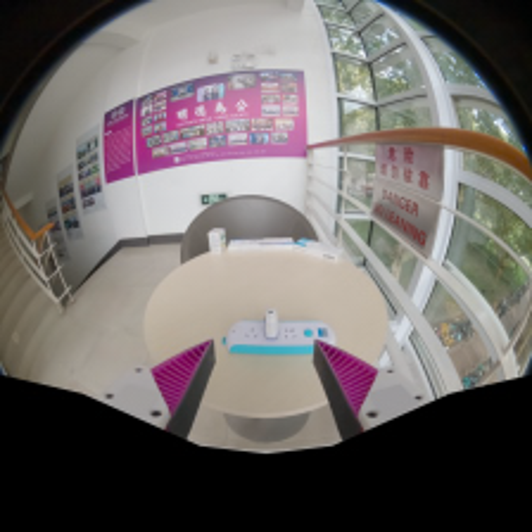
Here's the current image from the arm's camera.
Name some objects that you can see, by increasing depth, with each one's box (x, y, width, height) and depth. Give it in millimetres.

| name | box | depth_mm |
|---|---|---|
| white plug adapter | [266, 309, 12, 31] | 327 |
| white blue power strip | [223, 321, 112, 35] | 346 |
| small white box | [207, 228, 19, 26] | 670 |
| gray chair | [180, 195, 138, 69] | 1293 |
| purple wall poster | [135, 71, 171, 102] | 1900 |
| purple wall poster | [104, 100, 31, 83] | 2008 |

